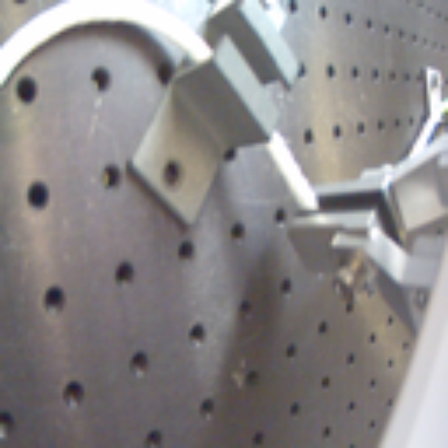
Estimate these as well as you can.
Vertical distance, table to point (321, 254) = 3 cm
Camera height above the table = 12 cm
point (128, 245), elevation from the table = 0 cm
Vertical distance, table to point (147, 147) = 0 cm
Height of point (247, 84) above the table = 3 cm
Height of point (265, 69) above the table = 2 cm
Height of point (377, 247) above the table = 6 cm
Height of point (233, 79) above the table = 3 cm
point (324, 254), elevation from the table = 4 cm
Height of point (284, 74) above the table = 3 cm
